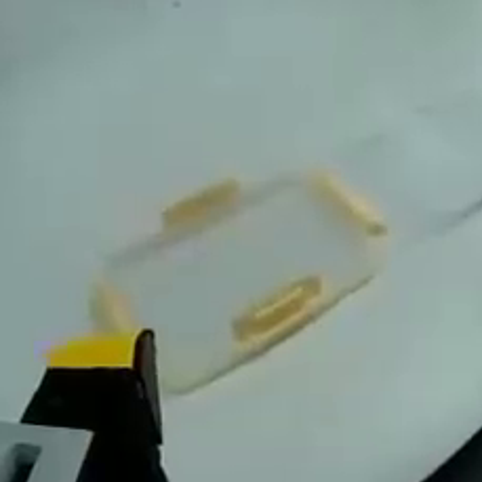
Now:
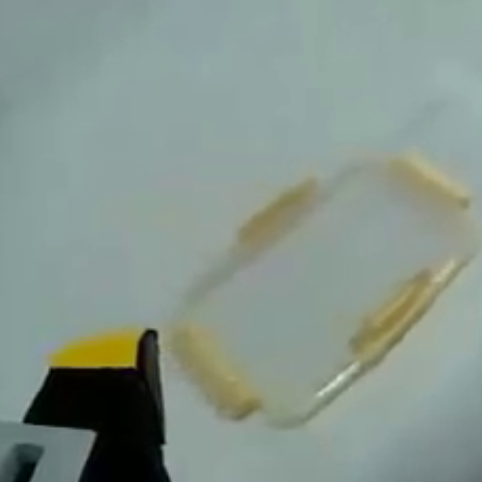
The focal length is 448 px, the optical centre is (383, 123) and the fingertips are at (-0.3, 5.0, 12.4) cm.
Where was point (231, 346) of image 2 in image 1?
[139, 311]
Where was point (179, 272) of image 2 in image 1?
[109, 241]
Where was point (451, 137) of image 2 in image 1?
[385, 168]
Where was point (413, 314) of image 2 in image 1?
[302, 317]
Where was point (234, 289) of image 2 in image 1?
[153, 264]
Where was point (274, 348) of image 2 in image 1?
[175, 321]
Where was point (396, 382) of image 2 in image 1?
[275, 374]
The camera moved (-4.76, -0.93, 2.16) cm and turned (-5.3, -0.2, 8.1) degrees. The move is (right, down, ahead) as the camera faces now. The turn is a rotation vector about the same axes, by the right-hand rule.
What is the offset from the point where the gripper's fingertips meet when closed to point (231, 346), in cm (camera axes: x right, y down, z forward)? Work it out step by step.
Same point in image 1: (139, 311)
Lens distortion: too large to triangulate
Estimated depth ≈ 22.3 cm
Right of the camera ≈ -8.7 cm
Down from the camera ≈ 12.8 cm
From the fingertips = (right, down, depth) − fingertips = (-8.7, 12.8, 22.3) − (-0.3, 5.0, 12.4) = (-8.4, 7.8, 9.9) cm
Between the fingers? no
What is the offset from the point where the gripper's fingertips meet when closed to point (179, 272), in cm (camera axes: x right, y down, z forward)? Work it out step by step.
Same point in image 1: (109, 241)
Lens distortion: too large to triangulate
Estimated depth ≈ 25.4 cm
Right of the camera ≈ -13.0 cm
Down from the camera ≈ 9.5 cm
From the fingertips = (right, down, depth) − fingertips = (-13.0, 9.5, 25.4) − (-0.3, 5.0, 12.4) = (-12.7, 4.5, 13.0) cm
Between the fingers? no
